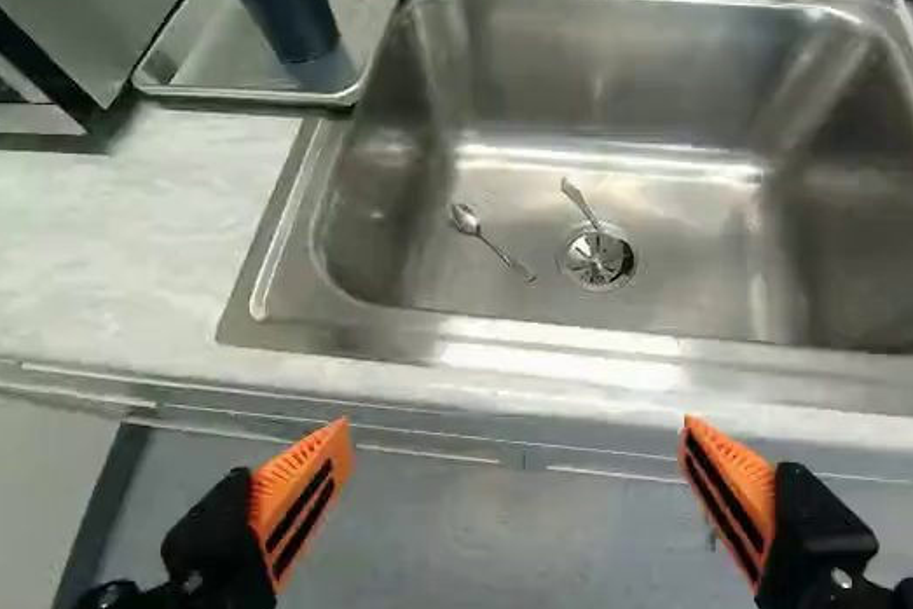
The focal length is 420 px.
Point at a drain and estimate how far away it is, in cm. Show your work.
Position in the image: (597, 259)
Opposite edges: (569, 237), (628, 281)
Size in pixels = √((628 − 569)² + (281 − 237)²) = 74 px
Real size ≈ 10.2 cm
Distance = focal length × real size ÷ size in pixels = 420 × 10.2 ÷ 74 = 57.9 cm
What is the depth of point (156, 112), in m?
0.404
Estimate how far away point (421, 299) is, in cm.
54.6
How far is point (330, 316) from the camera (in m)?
0.324
